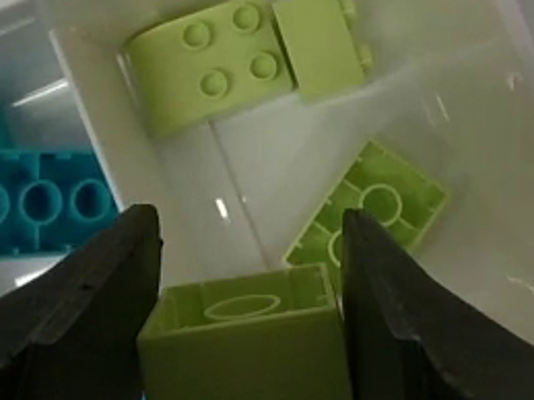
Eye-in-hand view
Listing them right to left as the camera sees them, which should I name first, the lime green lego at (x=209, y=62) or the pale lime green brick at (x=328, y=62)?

the pale lime green brick

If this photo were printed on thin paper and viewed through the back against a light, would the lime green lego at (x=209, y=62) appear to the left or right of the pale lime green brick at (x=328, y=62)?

right

